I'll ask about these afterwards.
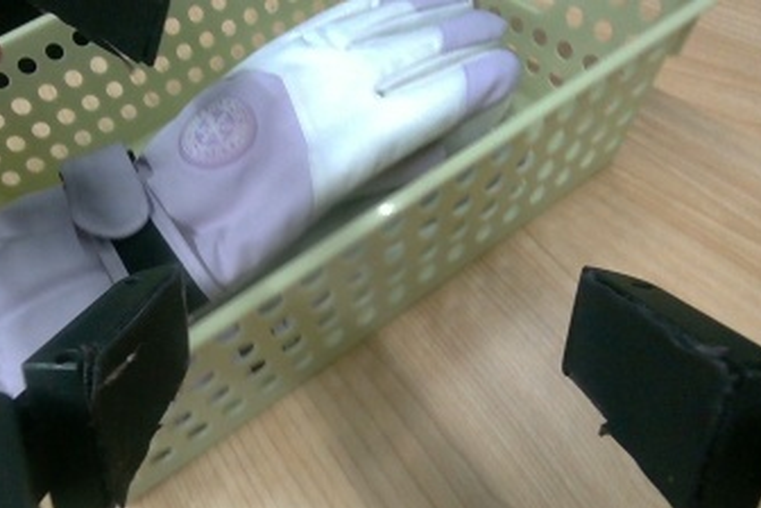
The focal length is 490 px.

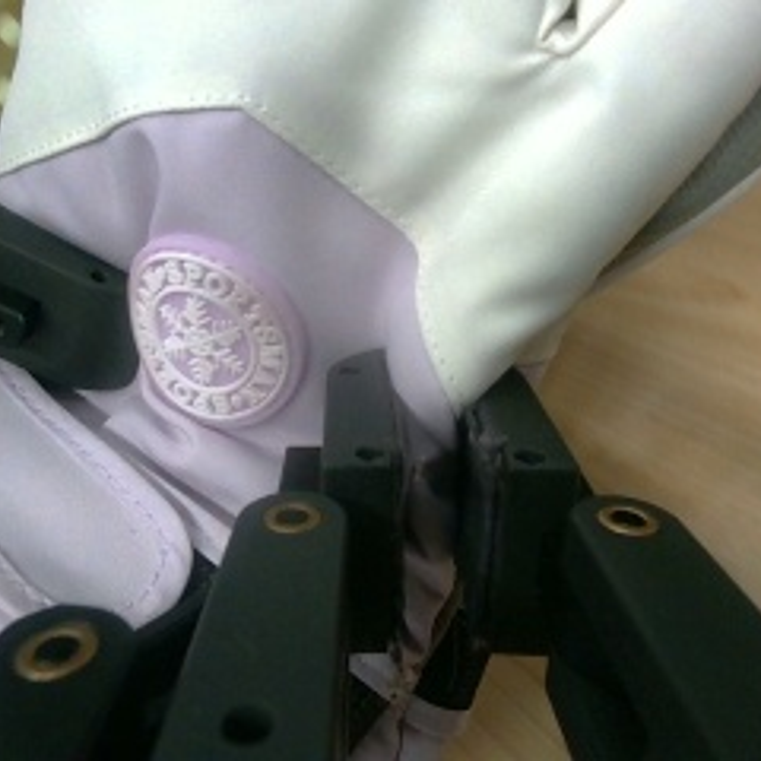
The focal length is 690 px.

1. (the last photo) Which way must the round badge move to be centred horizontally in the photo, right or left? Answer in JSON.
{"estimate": "right"}
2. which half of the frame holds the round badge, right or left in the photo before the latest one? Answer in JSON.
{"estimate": "left"}
